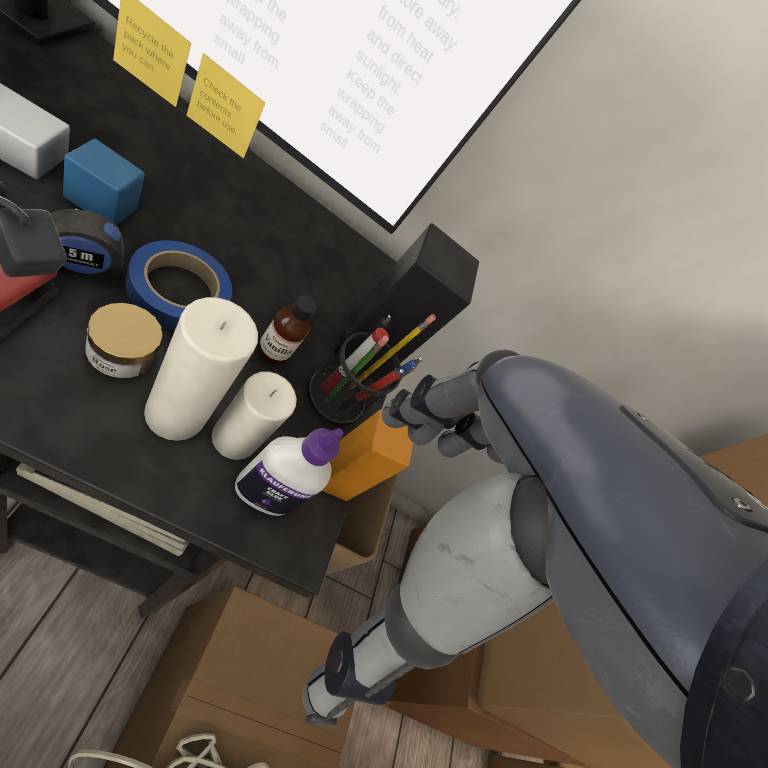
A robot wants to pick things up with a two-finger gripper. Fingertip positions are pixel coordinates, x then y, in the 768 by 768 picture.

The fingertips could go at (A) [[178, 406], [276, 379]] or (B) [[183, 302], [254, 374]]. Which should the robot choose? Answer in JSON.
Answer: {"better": "B", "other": "slips"}

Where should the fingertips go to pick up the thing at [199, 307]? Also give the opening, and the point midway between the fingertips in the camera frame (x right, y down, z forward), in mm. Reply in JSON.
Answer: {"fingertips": [[163, 317], [260, 364]], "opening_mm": 81, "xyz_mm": [-138, -34, 364]}

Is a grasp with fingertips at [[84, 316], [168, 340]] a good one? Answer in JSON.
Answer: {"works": true}

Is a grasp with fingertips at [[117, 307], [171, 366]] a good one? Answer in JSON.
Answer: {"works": false, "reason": "blocked"}

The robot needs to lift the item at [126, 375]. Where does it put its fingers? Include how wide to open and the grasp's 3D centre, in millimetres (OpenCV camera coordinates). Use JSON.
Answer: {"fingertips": [[78, 340], [163, 352]], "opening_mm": 75, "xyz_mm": [-266, -38, 457]}

